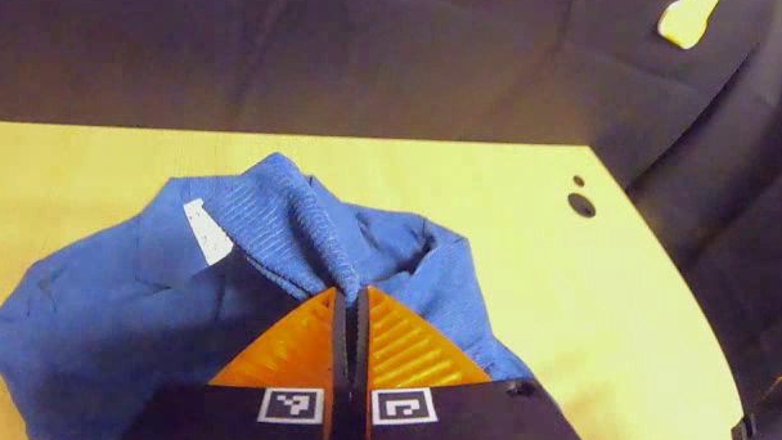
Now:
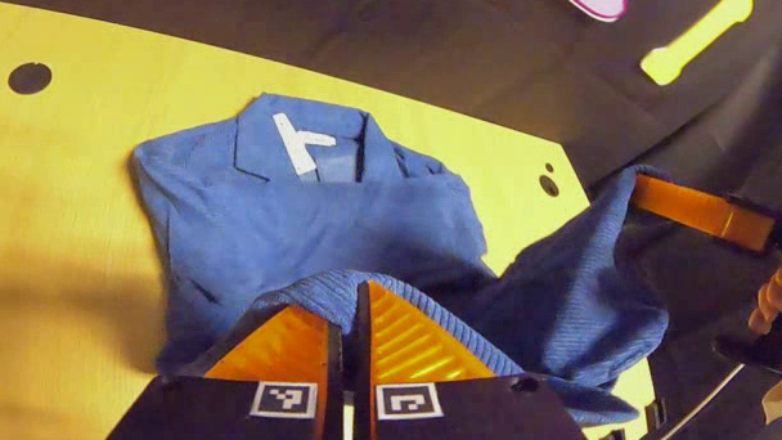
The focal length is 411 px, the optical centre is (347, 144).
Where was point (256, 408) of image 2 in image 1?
on the gripper
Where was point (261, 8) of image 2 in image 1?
[145, 71]
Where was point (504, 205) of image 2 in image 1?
[522, 249]
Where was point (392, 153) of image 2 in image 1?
[353, 221]
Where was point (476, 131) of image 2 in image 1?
[474, 160]
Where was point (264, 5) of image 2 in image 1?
[146, 67]
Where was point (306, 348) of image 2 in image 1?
on the gripper
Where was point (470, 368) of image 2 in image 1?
on the gripper
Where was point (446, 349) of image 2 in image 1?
on the gripper
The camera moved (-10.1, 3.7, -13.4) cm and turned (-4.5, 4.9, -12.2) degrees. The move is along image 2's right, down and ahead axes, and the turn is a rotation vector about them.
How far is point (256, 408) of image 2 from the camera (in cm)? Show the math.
Same point in image 1: it moves with the camera, so can't triangulate
Depth by eye ≈ 6.6 cm
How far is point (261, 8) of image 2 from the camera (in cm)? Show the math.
Same point in image 1: (145, 71)
Lens distortion: too large to triangulate
Depth by eye ≈ 47.8 cm
